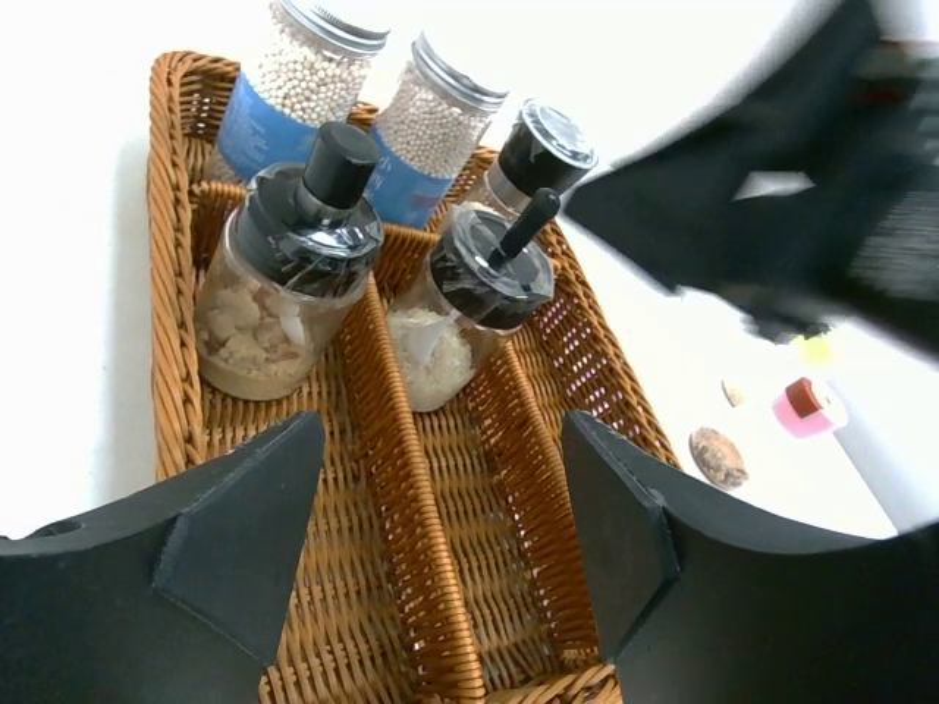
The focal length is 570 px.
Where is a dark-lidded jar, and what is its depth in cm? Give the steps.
Location: (298, 250)
Edge pixels: (223, 233), (365, 290)
Size in pixels = sqrt((365 - 223)^2 + (290 - 233)^2) = 153 px
Real size ≈ 6.2 cm
Depth = focal length * real size / size in pixels = 570 * 6.2 / 153 = 23.1 cm
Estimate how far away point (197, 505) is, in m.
0.085
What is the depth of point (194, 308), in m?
0.268
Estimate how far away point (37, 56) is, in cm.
35.9
